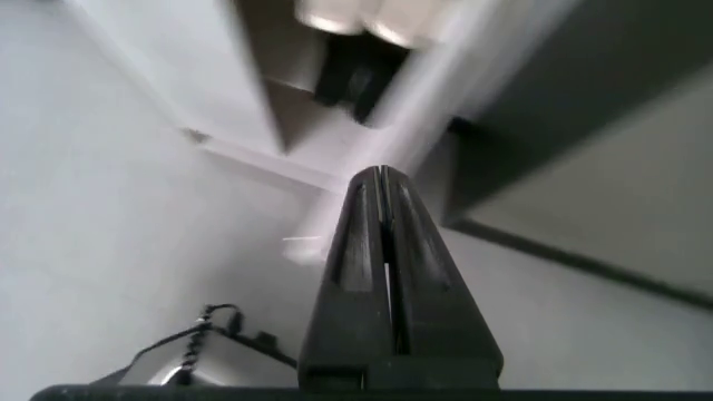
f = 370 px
1. What is the distance between the camera and pixel (235, 221)? In inches, please. Tell me briefly.
38.0 in or so.
